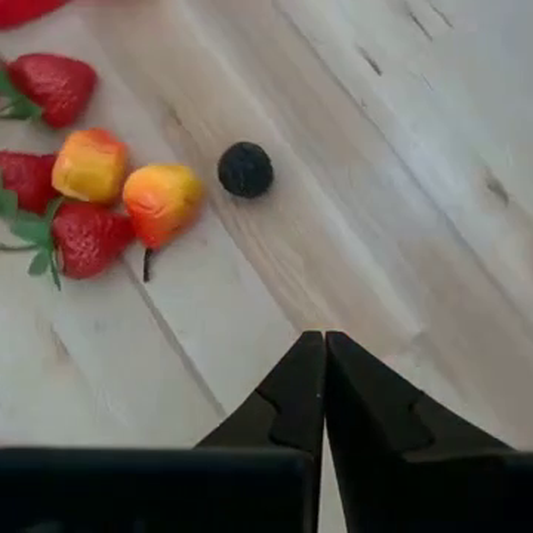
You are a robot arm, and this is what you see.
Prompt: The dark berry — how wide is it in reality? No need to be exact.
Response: 2 cm.

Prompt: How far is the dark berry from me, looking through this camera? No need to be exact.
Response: 19 cm.

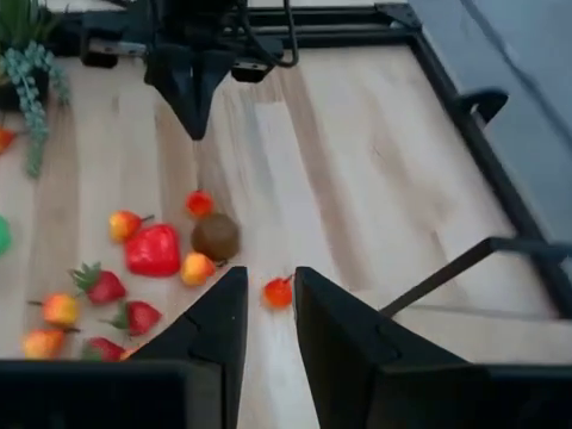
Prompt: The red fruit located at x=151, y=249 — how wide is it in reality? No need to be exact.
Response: 5 cm.

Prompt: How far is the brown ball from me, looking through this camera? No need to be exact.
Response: 39 cm.

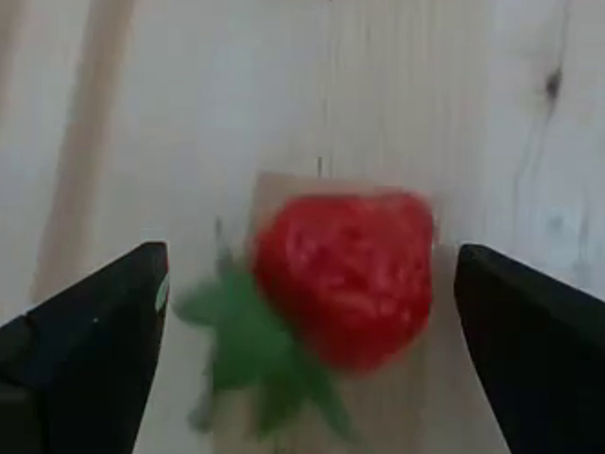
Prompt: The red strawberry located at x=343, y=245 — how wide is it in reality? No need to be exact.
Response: 3 cm.

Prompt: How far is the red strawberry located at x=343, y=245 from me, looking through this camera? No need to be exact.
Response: 9 cm.

